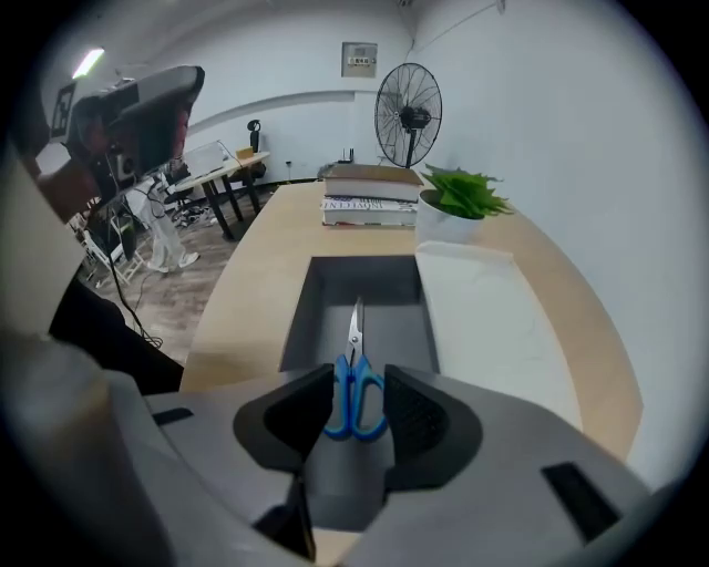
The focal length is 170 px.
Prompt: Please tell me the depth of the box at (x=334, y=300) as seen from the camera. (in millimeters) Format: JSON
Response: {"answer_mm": 223}

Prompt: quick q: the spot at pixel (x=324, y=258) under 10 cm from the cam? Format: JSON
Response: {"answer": false}

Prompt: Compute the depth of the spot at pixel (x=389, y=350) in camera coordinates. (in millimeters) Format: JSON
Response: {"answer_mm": 179}

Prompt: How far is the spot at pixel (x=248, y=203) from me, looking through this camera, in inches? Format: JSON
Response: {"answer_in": 80.3}

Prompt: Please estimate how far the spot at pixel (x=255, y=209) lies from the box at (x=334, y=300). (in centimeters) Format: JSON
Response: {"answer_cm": 186.5}

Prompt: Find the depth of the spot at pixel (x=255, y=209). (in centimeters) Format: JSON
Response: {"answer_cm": 153.5}

